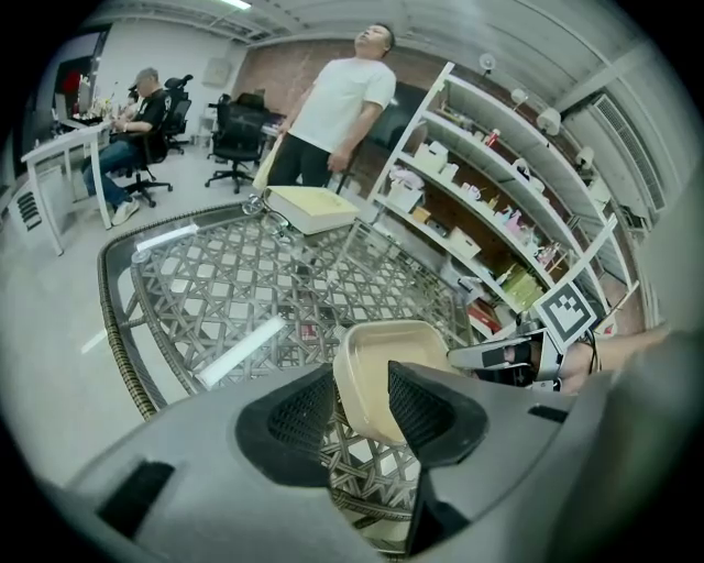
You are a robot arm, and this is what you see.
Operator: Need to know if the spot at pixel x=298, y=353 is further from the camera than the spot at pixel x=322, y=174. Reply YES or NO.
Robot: NO
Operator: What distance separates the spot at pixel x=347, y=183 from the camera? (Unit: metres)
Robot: 2.040
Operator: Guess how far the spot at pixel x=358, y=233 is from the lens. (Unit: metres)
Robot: 0.470
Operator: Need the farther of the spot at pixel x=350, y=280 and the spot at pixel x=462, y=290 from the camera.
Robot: spot at pixel x=462, y=290
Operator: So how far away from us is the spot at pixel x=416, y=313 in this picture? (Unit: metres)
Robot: 0.341
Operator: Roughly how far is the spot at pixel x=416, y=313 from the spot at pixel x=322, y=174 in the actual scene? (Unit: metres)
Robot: 0.956
